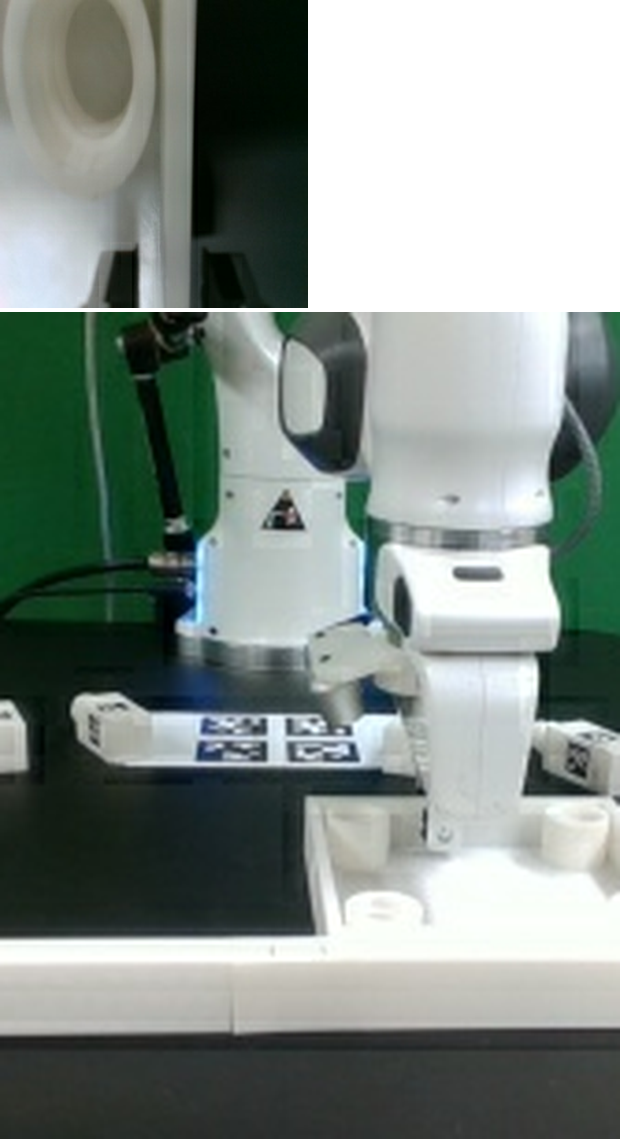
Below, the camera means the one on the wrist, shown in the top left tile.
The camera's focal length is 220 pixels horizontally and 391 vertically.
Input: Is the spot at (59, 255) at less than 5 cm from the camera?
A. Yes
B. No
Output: B
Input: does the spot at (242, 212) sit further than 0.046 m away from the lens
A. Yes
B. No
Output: A
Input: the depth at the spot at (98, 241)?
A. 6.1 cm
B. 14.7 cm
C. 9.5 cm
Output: C
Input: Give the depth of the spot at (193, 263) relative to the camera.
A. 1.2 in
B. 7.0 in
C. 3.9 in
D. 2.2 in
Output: C
